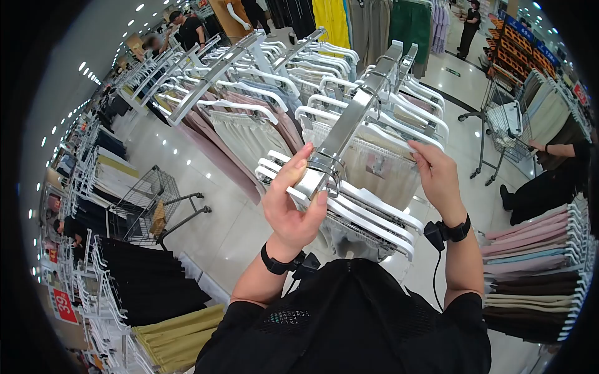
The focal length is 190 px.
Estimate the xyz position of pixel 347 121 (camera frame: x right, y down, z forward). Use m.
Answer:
(0.049, -0.095, 0.246)

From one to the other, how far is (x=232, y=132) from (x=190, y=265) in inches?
66.45

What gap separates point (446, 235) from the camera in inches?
12.03

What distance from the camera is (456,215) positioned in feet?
0.903

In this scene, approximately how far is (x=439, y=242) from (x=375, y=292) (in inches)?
6.53

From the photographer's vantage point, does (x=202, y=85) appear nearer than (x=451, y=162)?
No

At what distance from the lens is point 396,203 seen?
543mm

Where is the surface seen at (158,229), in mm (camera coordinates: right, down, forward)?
(-1417, 351, 1323)

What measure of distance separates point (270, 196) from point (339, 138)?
11.4 centimetres

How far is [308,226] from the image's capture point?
247 millimetres

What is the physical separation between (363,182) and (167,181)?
1.704 metres

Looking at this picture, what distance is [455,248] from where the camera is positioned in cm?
30.1

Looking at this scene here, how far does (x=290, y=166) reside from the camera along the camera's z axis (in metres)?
0.236

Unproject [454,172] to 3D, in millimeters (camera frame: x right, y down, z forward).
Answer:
(260, -35, 279)

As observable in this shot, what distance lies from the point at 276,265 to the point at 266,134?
388mm

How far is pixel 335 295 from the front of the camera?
0.297 meters

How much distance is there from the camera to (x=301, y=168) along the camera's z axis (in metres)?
0.226

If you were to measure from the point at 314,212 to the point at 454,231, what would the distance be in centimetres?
28.1

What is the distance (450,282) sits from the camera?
32.6 cm
